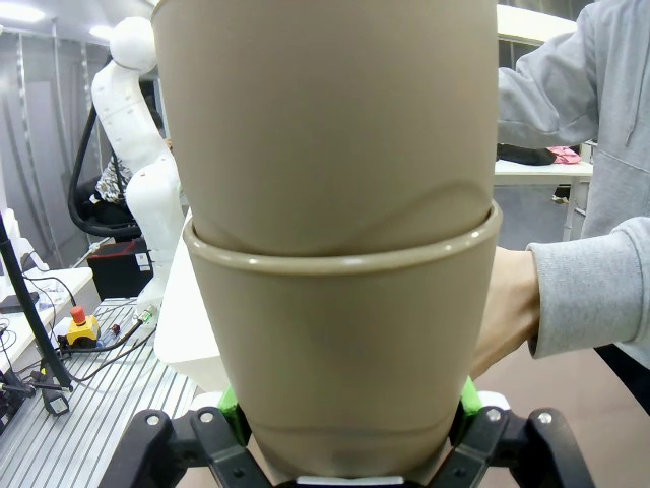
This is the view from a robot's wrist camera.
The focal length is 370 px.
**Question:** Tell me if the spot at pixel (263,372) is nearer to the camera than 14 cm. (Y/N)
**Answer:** Y

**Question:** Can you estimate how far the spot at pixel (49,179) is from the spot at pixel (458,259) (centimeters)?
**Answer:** ~416 cm

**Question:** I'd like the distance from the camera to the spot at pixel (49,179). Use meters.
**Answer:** Estimated at 2.97 m.

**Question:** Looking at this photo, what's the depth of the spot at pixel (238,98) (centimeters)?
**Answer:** Around 5 cm.

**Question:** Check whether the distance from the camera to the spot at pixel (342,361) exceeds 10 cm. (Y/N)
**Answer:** N

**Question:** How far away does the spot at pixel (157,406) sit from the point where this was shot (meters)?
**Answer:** Estimated at 0.62 m.

